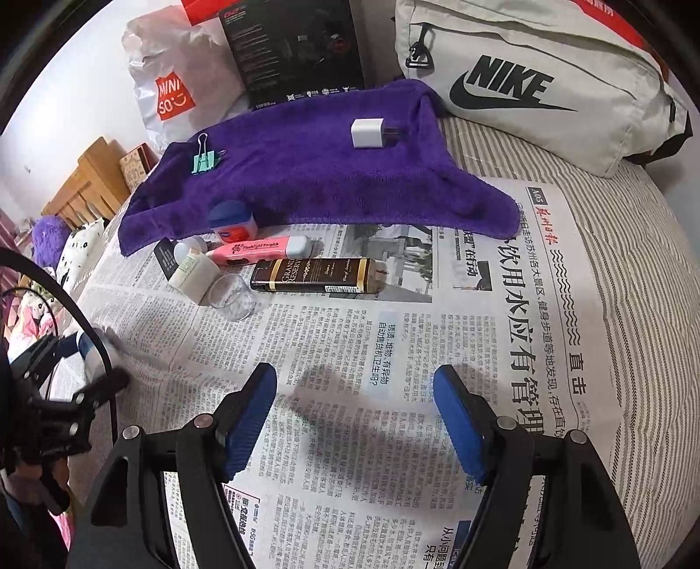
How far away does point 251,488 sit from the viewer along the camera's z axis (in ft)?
0.345

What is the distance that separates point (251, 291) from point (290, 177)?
0.083 meters

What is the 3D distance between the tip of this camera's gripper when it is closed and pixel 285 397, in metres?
0.040

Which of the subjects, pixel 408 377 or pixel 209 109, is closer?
pixel 408 377

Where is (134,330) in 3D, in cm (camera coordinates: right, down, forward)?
(-18.9, 2.8, 17.3)

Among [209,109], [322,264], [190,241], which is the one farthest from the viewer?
[209,109]

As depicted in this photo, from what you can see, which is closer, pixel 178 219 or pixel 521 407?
pixel 521 407

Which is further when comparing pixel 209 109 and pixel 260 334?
pixel 209 109

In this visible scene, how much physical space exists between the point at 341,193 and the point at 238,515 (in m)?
0.203

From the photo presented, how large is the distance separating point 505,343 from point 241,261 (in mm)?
180

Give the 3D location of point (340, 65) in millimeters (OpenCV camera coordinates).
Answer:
(-23, -354, 298)

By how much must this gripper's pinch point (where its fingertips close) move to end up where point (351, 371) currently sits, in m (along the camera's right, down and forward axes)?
(-0.003, 0.001, 0.003)

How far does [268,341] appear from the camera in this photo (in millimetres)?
150

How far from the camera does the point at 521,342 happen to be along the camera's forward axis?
0.403ft

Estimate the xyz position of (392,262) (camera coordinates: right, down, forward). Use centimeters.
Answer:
(2.3, -2.2, 16.6)

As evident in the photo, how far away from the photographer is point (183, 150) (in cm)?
28.2

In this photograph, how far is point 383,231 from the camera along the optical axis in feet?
0.592

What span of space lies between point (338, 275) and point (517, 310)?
0.105 m

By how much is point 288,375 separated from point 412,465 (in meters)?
0.078

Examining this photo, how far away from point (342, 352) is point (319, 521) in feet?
0.296

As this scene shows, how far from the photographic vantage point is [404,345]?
0.445 feet

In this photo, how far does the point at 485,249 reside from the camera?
157 millimetres

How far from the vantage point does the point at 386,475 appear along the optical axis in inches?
4.03

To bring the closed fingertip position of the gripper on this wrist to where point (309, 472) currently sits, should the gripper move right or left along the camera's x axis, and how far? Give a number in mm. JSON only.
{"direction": "left", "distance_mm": 23}

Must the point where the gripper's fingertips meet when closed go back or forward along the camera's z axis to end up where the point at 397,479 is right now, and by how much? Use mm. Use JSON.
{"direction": "back", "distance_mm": 29}

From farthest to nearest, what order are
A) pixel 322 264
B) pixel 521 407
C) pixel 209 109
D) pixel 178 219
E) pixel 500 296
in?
1. pixel 209 109
2. pixel 178 219
3. pixel 322 264
4. pixel 500 296
5. pixel 521 407

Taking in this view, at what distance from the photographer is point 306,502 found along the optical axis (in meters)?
0.100
